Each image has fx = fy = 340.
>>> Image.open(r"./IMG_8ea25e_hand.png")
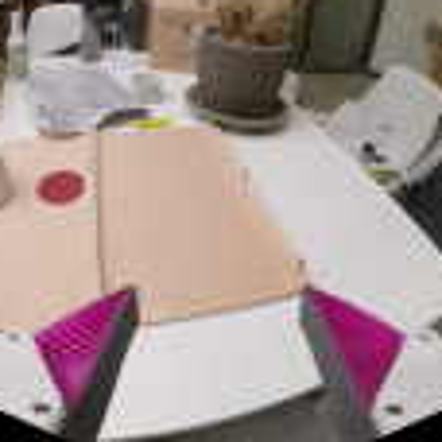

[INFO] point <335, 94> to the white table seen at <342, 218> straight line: 3.02 meters.
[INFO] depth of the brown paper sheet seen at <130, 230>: 0.51 meters.
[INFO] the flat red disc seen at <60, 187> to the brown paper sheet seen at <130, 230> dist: 0.17 meters.
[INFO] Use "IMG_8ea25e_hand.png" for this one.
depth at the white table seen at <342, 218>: 0.60 meters.
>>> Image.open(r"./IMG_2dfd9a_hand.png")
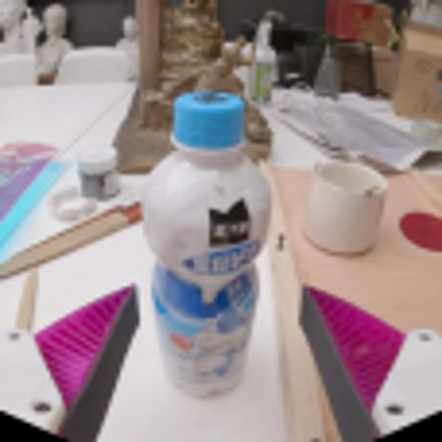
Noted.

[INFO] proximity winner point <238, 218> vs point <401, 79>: Point <238, 218>.
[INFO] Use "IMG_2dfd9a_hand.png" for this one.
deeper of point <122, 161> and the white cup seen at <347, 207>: Point <122, 161>.
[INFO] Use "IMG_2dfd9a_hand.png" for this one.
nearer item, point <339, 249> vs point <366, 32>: Point <339, 249>.
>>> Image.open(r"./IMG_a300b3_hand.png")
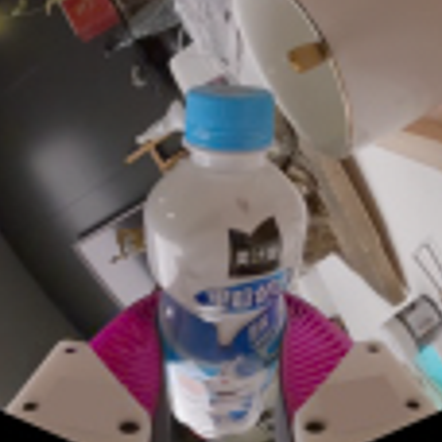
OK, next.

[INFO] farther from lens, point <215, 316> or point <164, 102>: Point <164, 102>.
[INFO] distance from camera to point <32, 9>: 1.91 meters.
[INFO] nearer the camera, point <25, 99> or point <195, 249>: Point <195, 249>.
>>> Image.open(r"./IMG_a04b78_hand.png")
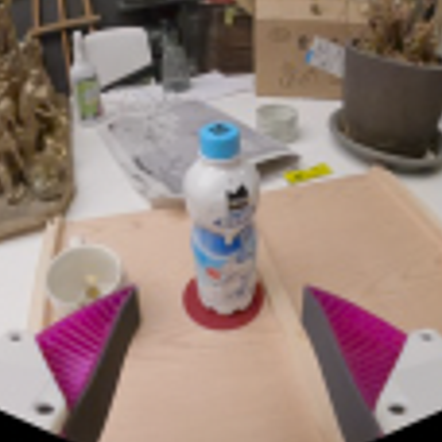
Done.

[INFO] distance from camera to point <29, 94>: 0.52 meters.
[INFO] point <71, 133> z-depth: 0.73 meters.
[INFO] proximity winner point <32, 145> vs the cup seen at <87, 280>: The cup seen at <87, 280>.
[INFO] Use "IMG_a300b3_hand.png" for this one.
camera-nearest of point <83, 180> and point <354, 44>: Point <354, 44>.
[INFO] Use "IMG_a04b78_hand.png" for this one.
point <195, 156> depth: 0.61 meters.
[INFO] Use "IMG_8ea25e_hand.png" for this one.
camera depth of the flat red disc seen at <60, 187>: 0.55 meters.
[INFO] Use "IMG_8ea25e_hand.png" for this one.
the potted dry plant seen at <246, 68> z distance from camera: 0.68 meters.
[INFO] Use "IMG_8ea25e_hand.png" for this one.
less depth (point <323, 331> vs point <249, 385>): Point <323, 331>.
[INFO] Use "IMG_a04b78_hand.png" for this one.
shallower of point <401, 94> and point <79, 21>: Point <401, 94>.
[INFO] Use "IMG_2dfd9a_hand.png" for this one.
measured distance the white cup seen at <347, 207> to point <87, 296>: 0.28 meters.
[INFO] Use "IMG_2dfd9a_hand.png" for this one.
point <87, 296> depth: 0.31 meters.
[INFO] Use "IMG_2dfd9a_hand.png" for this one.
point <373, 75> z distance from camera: 1.71 meters.
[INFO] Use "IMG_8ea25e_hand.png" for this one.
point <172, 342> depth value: 0.39 meters.
